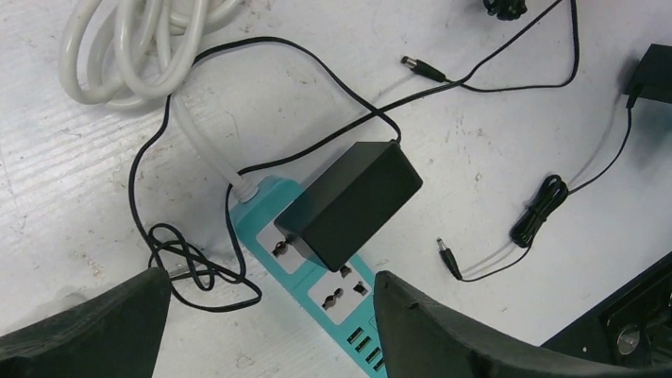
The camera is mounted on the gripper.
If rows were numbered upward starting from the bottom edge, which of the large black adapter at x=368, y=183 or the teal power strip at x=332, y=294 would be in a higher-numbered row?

the large black adapter

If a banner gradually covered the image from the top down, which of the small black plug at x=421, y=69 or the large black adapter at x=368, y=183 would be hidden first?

the small black plug

